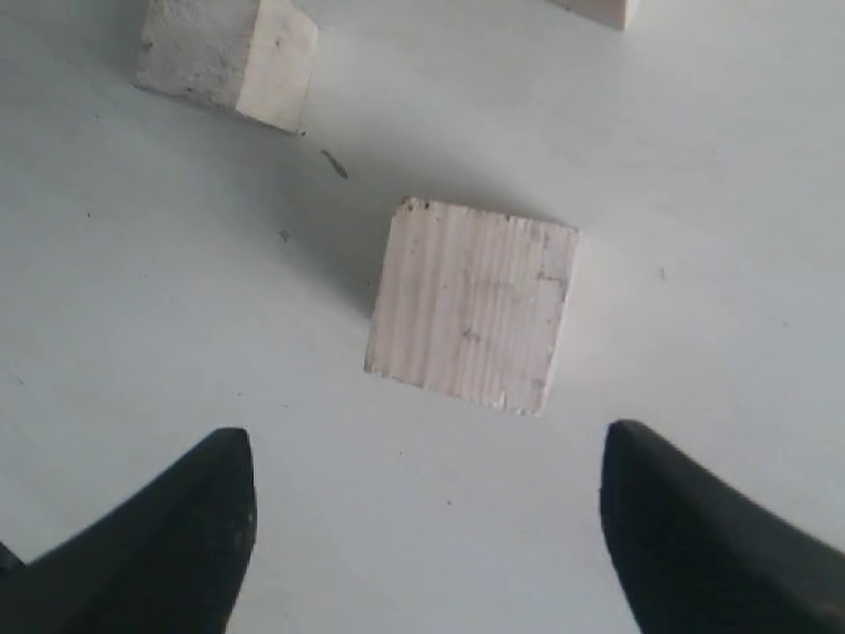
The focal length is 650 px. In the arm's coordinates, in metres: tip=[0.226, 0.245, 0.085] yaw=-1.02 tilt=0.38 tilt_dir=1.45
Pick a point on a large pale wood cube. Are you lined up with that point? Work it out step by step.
Large pale wood cube: pixel (468, 317)
Going straight down, the gripper lands at: (483, 397)
Gap right in the image: about -0.006 m
Gap up in the image: about 0.021 m
Image right, in the arm's axes = (cos(yaw), sin(yaw)) = (cos(-1.02), sin(-1.02)) = (0.523, -0.852)
Image up, in the arm's axes = (-sin(yaw), cos(yaw)) = (0.852, 0.523)
Move = gap right * image right + gap up * image up = -0.006 * (0.523, -0.852) + 0.021 * (0.852, 0.523) = (0.015, 0.016) m
Goal = tip + move = (0.226, 0.245) + (0.015, 0.016) = (0.241, 0.261) m
Length of the move = sqrt(0.015^2 + 0.016^2) = 0.022 m
Lined up (within 0.02 m)? 0.022 >= 0.02, so no
